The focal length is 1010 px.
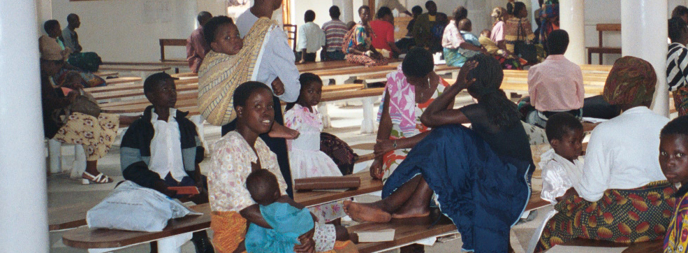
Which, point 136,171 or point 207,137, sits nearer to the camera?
point 136,171

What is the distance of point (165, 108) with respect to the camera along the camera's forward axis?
5057 millimetres

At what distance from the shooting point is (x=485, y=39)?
45.0 ft

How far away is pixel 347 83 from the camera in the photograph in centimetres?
1281

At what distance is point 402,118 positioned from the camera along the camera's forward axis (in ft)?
18.7

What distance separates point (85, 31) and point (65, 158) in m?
8.90

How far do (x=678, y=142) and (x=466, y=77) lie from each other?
1.57 metres

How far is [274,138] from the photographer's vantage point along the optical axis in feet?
15.4

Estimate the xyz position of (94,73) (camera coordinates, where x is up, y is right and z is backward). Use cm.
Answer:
(65, -308, -1259)

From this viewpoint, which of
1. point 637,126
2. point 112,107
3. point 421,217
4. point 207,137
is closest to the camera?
point 637,126

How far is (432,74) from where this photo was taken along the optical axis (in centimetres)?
569

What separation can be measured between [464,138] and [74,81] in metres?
5.62

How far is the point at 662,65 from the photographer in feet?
26.1

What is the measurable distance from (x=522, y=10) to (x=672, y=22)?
649 centimetres

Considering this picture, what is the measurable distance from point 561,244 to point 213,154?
140 cm

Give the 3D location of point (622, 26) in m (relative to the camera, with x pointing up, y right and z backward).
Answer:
(0.80, 2.25, -8.08)

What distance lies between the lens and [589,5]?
16937 mm

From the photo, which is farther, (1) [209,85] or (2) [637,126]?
(1) [209,85]

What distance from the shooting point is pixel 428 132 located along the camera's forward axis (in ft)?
15.5

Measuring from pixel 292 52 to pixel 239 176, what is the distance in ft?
3.20

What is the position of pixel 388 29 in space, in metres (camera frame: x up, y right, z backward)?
(1.47, 0.67, -15.34)

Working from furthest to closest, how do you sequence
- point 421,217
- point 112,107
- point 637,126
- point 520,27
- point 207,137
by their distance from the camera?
point 520,27 > point 207,137 > point 112,107 > point 421,217 > point 637,126
